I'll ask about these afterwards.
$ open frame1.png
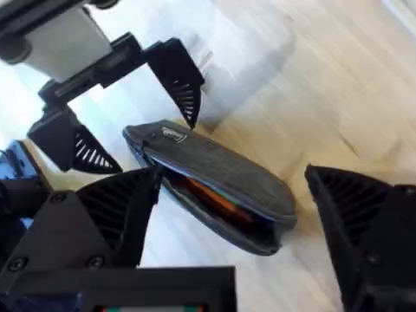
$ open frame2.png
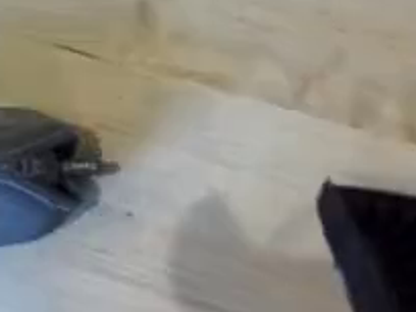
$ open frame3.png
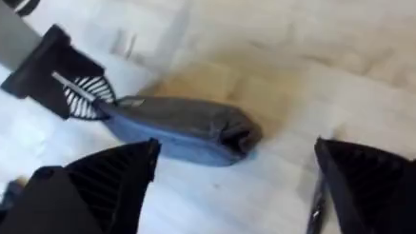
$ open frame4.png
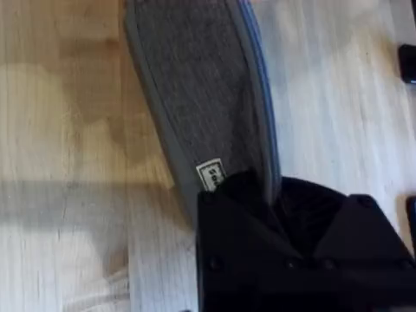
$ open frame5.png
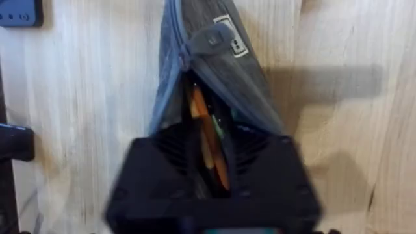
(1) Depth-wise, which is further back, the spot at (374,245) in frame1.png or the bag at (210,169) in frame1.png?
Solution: Comparing how far the spot at (374,245) in frame1.png and the bag at (210,169) in frame1.png are from the camera, the farther is the bag at (210,169) in frame1.png.
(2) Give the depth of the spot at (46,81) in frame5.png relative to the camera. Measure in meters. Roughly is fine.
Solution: The range from the camera to the spot at (46,81) in frame5.png is 0.30m.
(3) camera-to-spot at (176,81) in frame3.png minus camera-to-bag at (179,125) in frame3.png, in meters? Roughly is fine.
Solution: Depth-wise, the spot at (176,81) in frame3.png exceeds the bag at (179,125) in frame3.png by 0.12m.
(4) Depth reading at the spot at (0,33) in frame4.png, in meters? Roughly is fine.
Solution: The spot at (0,33) in frame4.png lies at roughly 0.23m from the camera.
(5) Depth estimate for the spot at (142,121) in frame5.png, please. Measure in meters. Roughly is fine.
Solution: The distance between the lens and the spot at (142,121) in frame5.png is 0.28m.
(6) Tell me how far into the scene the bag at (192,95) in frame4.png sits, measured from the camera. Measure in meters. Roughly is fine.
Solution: The range from the camera to the bag at (192,95) in frame4.png is 0.21m.
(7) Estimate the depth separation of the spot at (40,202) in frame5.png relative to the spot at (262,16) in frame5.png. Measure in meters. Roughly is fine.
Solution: The depth of the spot at (40,202) in frame5.png minus the depth of the spot at (262,16) in frame5.png comes out to 0.10m.
